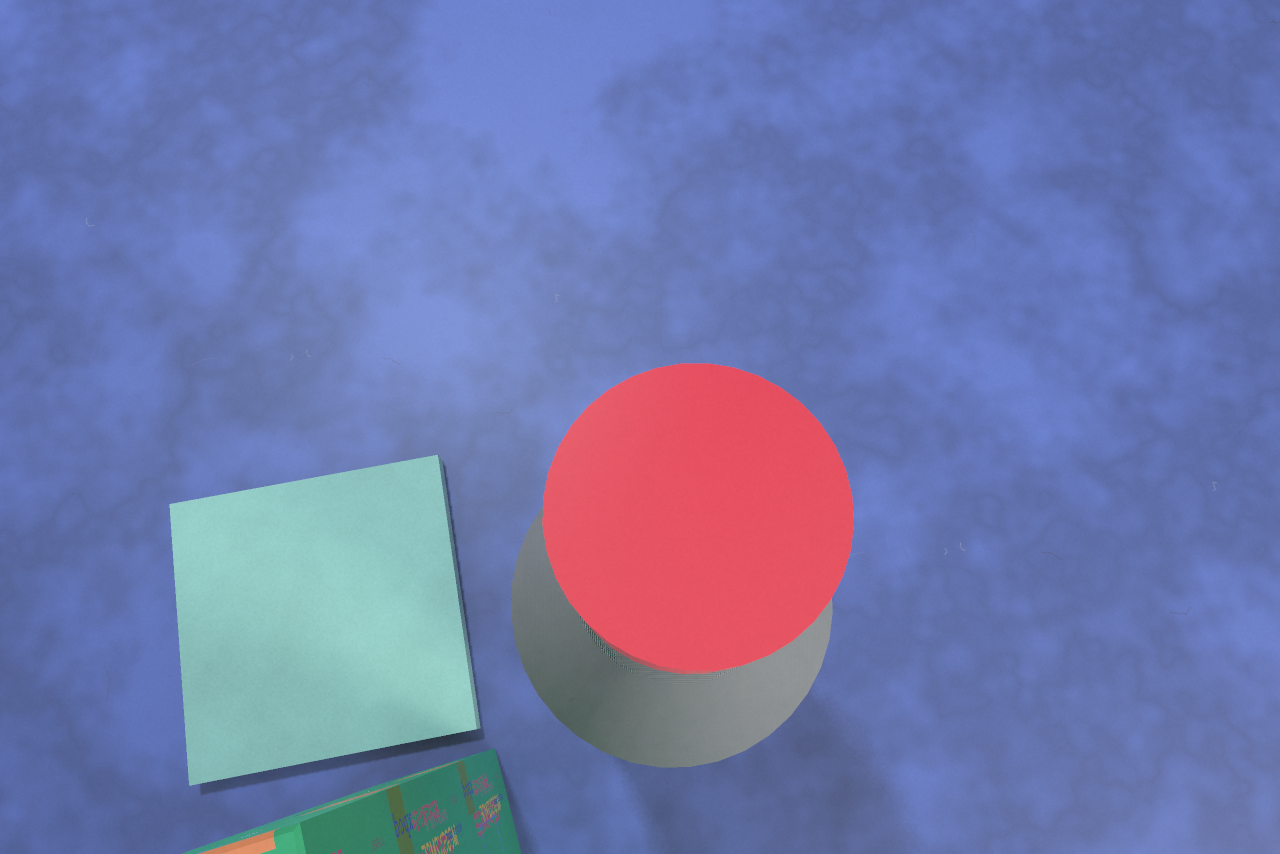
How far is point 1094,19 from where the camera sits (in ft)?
1.24

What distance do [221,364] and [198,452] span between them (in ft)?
0.10

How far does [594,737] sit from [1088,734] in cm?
20.5

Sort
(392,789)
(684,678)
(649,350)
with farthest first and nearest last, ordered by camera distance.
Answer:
(649,350)
(392,789)
(684,678)

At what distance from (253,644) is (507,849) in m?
0.10

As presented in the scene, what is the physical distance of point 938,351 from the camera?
1.128 ft

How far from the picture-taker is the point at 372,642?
31.2cm

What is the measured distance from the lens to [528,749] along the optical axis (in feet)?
1.02

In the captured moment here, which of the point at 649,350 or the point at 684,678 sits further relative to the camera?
the point at 649,350

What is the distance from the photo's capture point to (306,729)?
0.30m

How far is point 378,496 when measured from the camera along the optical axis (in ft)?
1.06

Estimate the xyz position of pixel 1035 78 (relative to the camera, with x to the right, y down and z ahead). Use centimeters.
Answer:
(14.7, -13.0, 37.1)

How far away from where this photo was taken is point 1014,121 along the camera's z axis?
1.203 feet

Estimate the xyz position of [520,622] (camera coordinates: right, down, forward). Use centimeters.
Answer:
(-2.1, 3.5, 17.9)

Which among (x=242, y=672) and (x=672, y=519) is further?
(x=242, y=672)

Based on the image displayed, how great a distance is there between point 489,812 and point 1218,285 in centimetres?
29.9

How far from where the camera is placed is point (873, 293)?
1.146 feet
